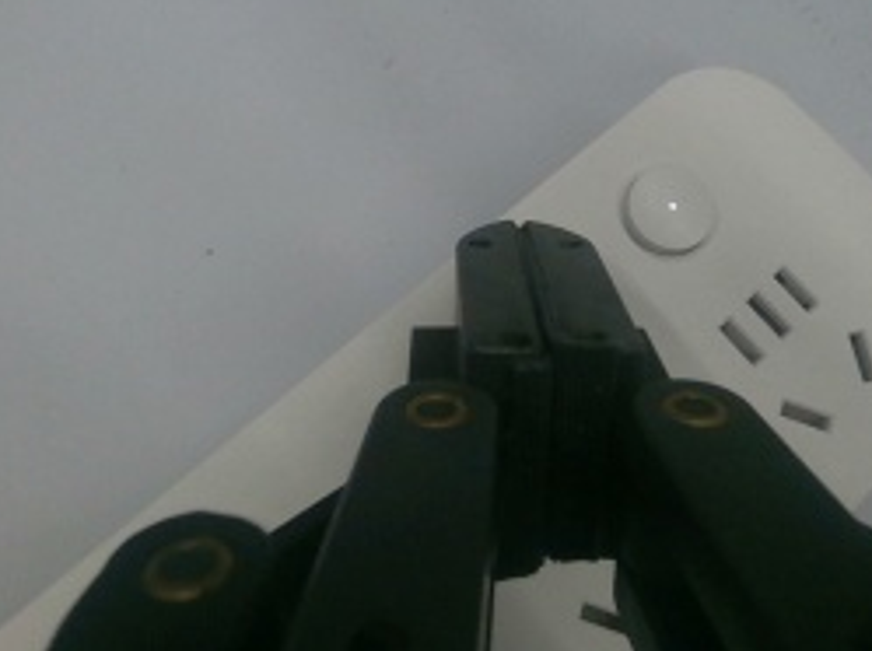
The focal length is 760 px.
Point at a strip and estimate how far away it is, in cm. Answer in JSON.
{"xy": [810, 253], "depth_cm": 12.7}
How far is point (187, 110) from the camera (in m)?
0.158
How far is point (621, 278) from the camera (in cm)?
12.4
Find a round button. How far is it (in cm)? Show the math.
Position in the image: (670, 208)
Opposite edges: (625, 210), (712, 210)
Span in pixels = 712 - 625 = 87 px
Actual span ≈ 1.5 cm
Depth = focal length * actual span / span in pixels = 760 * 1.5 / 87 = 13.1 cm
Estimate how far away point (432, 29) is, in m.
0.168
